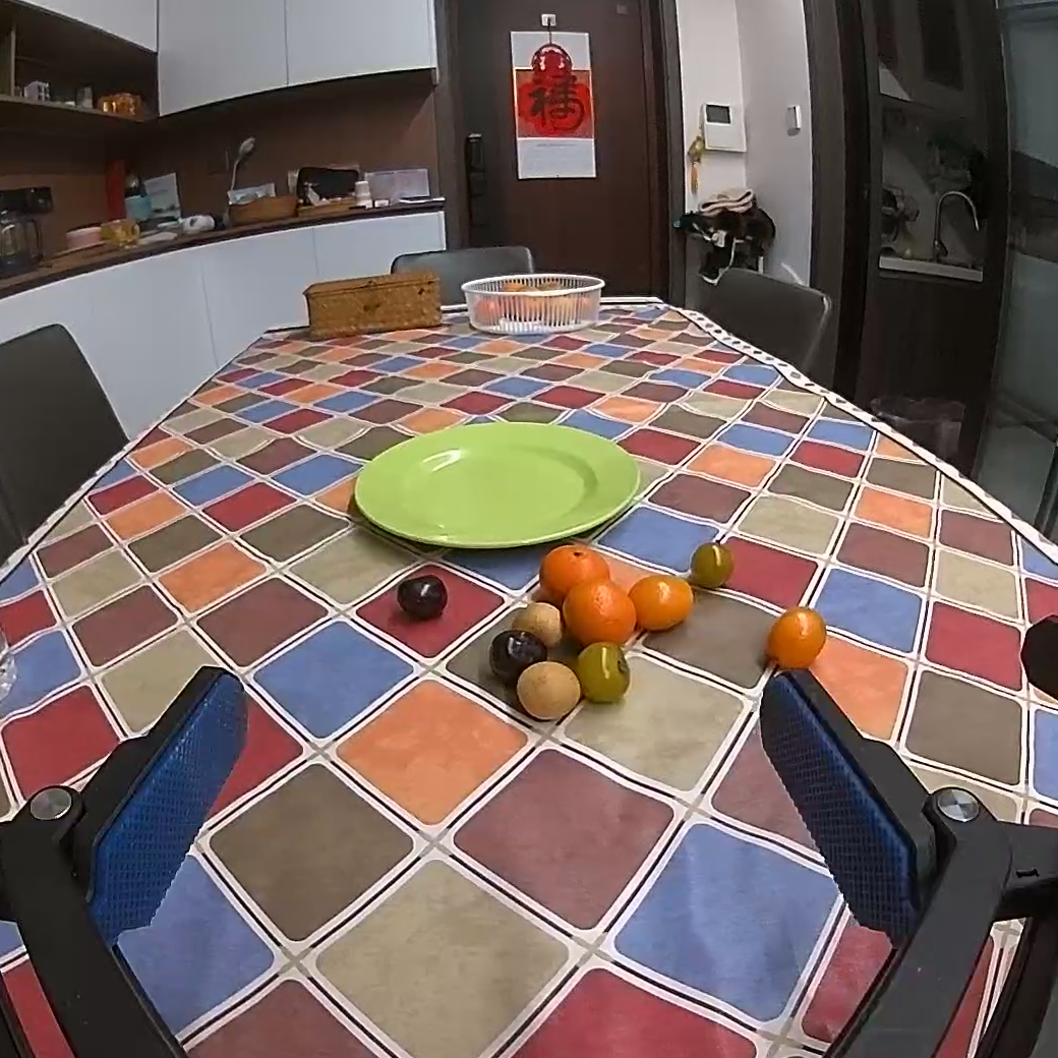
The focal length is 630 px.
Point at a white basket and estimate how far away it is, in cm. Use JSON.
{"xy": [532, 300], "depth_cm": 101.4}
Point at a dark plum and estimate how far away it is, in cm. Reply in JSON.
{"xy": [517, 652], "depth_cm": 29.5}
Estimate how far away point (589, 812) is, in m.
0.232
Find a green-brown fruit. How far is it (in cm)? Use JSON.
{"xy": [603, 670], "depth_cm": 28.1}
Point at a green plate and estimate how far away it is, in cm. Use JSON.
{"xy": [495, 482], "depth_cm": 50.6}
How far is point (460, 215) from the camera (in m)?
2.259
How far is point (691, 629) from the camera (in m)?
0.333
